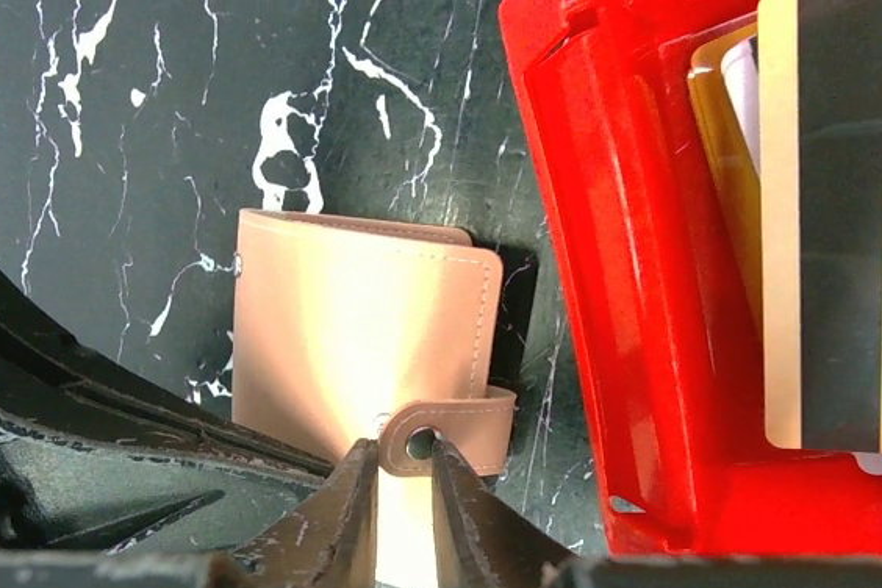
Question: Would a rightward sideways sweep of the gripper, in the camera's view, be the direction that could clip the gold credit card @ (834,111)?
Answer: yes

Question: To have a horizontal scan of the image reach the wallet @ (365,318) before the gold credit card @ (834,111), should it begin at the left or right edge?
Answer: left

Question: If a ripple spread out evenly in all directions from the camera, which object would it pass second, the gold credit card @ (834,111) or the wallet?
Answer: the wallet

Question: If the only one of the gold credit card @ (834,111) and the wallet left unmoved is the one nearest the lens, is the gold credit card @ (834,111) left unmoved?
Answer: yes

